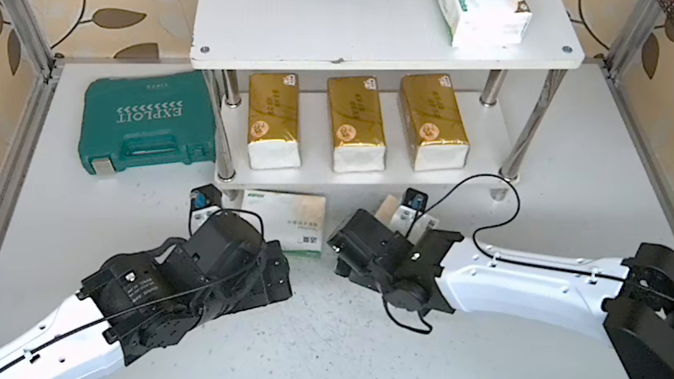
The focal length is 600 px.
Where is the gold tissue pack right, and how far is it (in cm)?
(438, 136), 93.5 cm
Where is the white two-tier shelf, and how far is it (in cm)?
(319, 24), 79.6 cm
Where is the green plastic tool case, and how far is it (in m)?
(151, 119), 1.070 m
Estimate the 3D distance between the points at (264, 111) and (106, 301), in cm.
50.1
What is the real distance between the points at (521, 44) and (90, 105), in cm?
74.3
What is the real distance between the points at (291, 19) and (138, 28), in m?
0.501
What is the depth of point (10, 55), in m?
1.150
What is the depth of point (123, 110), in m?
1.087
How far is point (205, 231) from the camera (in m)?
0.564
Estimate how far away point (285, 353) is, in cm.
86.7
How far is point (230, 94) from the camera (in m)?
1.058
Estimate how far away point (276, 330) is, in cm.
88.7
